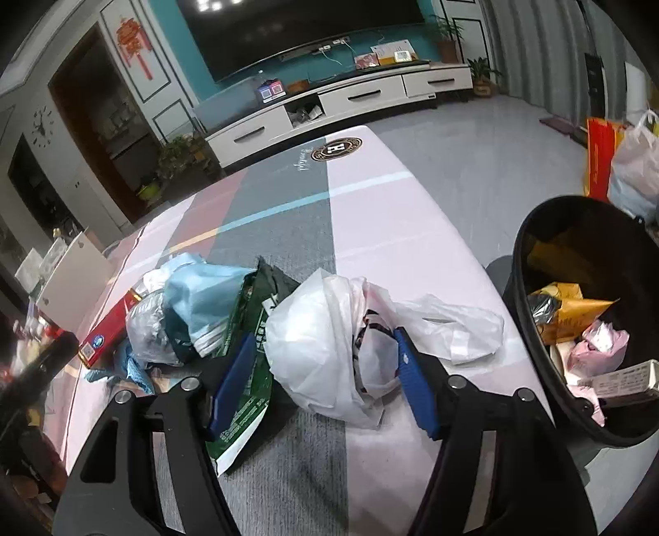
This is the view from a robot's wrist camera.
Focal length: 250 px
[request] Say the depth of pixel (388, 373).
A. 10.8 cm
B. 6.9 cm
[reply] A
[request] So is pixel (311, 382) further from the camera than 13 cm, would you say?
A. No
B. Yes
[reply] A
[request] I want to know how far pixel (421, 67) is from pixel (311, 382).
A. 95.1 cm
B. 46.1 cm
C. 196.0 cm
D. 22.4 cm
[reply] C
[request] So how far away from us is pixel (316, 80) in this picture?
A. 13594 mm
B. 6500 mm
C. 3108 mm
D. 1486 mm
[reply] D
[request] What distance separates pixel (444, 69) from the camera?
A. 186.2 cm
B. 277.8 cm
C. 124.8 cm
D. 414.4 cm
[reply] C
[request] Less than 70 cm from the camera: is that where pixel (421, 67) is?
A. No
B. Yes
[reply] A
